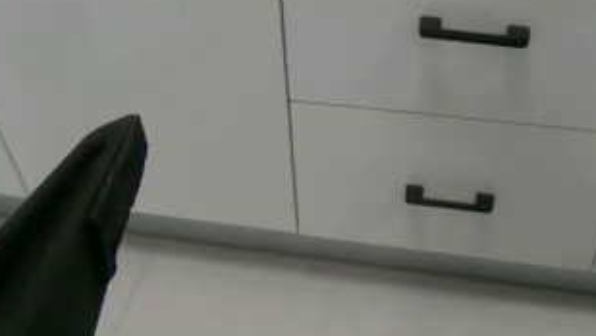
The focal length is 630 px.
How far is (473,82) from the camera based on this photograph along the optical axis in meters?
0.623

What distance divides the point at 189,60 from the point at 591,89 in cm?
41.4

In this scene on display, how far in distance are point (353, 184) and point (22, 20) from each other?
40.9cm

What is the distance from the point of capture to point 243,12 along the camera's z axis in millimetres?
635

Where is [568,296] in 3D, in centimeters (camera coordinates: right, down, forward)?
(37.2, 17.7, 83.9)

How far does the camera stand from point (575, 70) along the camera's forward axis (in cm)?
58.7

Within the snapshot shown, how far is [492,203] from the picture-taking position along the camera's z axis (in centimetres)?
70.4

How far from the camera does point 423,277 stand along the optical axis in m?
0.878

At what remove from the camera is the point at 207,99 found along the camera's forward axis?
0.716m

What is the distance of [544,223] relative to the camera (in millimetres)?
718

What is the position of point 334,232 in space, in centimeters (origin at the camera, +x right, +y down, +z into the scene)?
(4.8, 8.3, 80.2)

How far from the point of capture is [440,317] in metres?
0.831

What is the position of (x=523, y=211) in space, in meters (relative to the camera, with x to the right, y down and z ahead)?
(0.263, 0.051, 0.714)

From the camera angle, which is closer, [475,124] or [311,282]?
[475,124]

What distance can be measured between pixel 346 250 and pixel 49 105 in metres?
0.425

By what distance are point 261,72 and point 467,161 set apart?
0.245 meters

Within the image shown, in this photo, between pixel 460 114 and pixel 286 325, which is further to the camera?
pixel 286 325

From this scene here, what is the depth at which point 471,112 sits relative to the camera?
0.646 metres

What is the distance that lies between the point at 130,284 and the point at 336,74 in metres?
0.451

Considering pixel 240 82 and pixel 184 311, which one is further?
pixel 184 311

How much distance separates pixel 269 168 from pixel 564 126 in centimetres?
33.7
